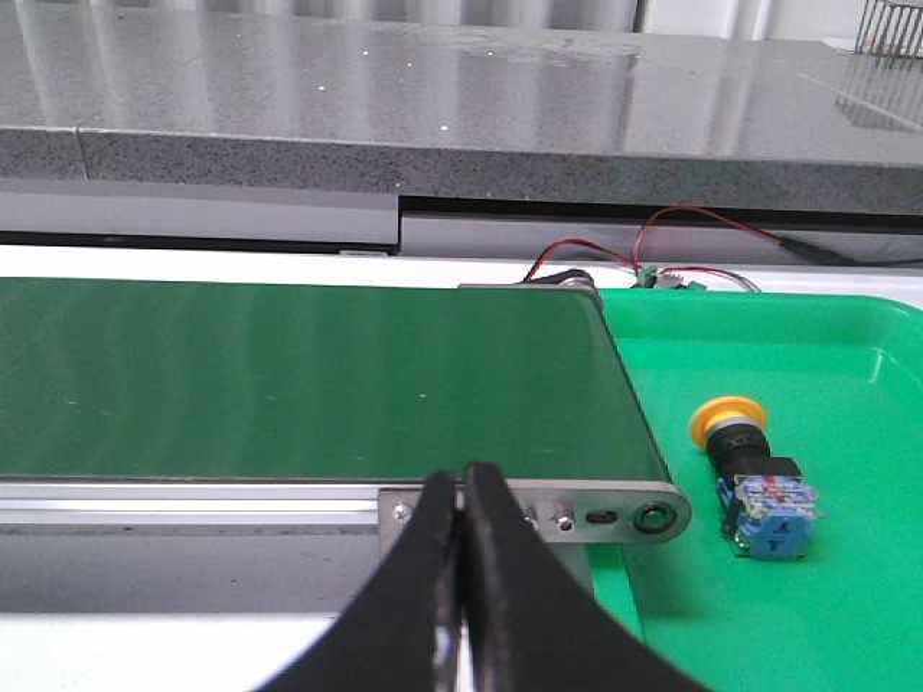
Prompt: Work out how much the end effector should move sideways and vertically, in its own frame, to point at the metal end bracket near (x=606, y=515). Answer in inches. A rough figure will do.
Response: Right 2 inches; down 3 inches

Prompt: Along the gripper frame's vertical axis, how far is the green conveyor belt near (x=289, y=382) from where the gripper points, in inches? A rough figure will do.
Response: Down 2 inches

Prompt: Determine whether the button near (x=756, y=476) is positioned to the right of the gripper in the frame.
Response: Yes

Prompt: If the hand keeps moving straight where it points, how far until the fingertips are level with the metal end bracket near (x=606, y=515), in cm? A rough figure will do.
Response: About 12 centimeters

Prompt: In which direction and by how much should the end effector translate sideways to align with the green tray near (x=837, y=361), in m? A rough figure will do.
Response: Right 0.23 meters

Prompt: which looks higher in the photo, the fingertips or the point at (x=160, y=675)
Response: The fingertips

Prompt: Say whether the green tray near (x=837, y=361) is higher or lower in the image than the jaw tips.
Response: Higher

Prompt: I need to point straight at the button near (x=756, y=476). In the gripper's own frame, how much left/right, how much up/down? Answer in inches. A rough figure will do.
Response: Right 5 inches; down 4 inches

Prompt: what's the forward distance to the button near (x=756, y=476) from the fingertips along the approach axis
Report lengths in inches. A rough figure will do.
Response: About 7 inches

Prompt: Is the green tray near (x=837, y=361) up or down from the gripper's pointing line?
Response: Down

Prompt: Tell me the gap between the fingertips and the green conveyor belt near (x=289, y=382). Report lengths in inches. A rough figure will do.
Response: About 8 inches

